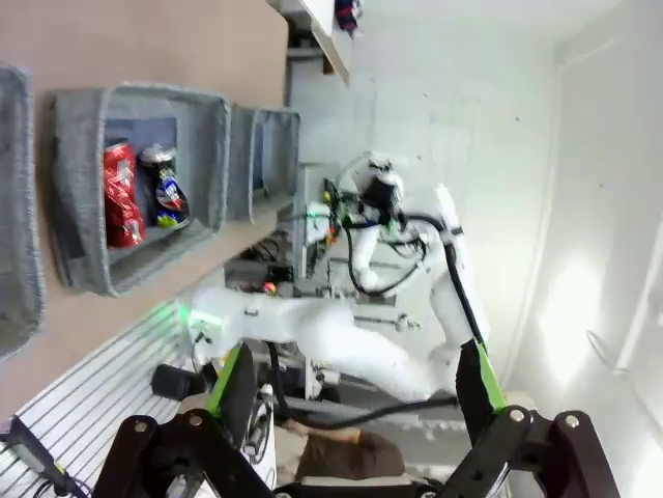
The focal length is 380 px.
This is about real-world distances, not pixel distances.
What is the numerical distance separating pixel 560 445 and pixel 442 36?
3738 mm

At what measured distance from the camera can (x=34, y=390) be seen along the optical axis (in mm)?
296

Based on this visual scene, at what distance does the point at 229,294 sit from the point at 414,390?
50.8 centimetres

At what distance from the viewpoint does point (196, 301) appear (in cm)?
88.8

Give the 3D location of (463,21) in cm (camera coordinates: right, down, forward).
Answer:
(120.2, -219.3, 290.9)

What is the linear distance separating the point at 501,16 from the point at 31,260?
11.861ft

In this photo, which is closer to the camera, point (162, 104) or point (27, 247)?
point (27, 247)

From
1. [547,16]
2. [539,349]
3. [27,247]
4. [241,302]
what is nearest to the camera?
[27,247]

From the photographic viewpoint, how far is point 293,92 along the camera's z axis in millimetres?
3407

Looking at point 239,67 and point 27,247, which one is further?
point 239,67

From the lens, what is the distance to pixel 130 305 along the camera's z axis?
1.547ft

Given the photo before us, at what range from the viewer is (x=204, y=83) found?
0.576 metres

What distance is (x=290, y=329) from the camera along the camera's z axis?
2.830 ft

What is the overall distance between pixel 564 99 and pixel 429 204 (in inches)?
121.15

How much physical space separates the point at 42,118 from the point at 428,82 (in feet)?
11.363

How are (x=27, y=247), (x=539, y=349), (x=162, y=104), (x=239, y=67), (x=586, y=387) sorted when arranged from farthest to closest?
(x=539, y=349), (x=586, y=387), (x=239, y=67), (x=162, y=104), (x=27, y=247)

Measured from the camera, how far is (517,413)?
0.093 meters

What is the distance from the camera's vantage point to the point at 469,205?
3437 mm

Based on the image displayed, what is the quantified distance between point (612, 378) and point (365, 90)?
312.9cm

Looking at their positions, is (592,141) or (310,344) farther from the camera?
(592,141)

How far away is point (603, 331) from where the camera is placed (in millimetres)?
2058

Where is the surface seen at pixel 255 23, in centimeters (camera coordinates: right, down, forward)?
(-17.8, -51.4, 71.1)

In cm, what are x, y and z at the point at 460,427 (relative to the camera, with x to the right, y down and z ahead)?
(127.3, 176.1, 340.8)
